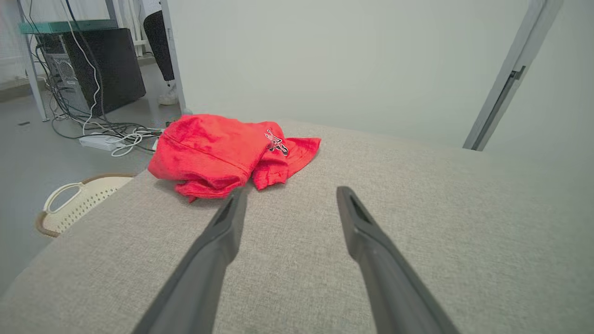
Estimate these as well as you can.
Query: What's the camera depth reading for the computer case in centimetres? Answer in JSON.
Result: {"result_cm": 123.4}
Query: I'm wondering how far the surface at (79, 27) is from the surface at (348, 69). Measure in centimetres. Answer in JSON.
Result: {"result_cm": 131.5}
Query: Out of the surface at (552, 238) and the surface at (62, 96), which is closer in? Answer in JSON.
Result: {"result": "surface at (552, 238)"}
